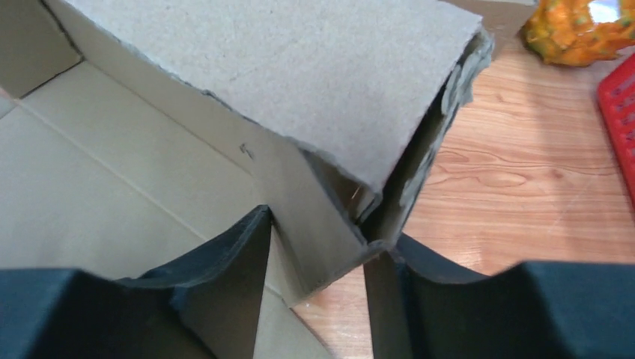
Should a helper move the box @ (204, 138) left or right, as seen here, to put it in line with the gripper? Answer: right
Someone wants to drag the box @ (204, 138) to the pineapple. Do they drag it right or left in the picture? Answer: right
Would a 9 inches advance along the gripper axis move the fingertips beyond the level of the box @ (204, 138)? Answer: yep
Image-space vertical direction of the box @ (204, 138) relative to the pineapple: up or down? Answer: down
Does a forward translation of 14 inches leave the gripper's fingertips short of the point level with the pineapple? Answer: nope
